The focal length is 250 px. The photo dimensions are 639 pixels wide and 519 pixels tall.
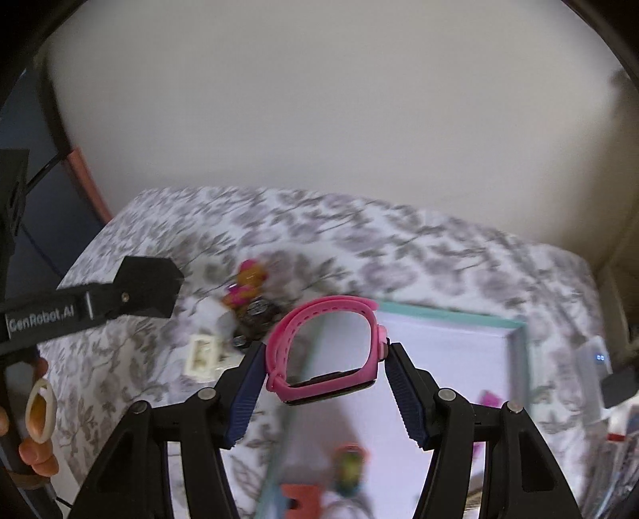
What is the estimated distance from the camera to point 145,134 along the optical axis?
50.3 cm

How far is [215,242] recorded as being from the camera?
39.4 cm

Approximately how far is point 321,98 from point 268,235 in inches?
9.81

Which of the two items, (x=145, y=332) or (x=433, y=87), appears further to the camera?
(x=145, y=332)

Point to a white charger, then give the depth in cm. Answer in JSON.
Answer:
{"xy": [212, 315], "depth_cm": 25.2}

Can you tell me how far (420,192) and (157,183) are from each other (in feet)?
2.608

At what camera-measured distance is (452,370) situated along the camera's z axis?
0.219 m

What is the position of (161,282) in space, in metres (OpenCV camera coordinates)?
(-0.102, 0.000, 0.130)

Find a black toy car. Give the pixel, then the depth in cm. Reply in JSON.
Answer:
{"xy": [256, 315], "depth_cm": 26.3}

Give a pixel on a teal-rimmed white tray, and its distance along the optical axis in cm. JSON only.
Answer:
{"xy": [519, 331], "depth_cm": 21.1}

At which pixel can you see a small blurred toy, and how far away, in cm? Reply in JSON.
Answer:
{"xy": [350, 467], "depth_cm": 12.7}

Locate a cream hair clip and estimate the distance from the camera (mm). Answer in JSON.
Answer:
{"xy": [204, 353], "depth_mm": 242}

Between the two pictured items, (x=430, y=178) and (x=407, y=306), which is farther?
(x=430, y=178)

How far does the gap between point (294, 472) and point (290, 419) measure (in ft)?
0.183

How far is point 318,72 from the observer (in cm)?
28.7

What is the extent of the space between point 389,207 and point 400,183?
4.8 centimetres

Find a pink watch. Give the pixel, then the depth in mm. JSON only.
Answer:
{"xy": [324, 347], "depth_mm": 255}

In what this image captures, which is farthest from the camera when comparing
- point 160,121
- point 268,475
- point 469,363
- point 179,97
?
point 160,121

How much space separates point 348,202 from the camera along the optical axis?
16.27 inches

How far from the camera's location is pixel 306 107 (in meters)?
0.341

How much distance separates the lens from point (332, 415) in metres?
0.210

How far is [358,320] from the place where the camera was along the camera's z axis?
27.1cm

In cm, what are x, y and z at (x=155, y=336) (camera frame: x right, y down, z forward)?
(-24.3, 7.9, 28.7)
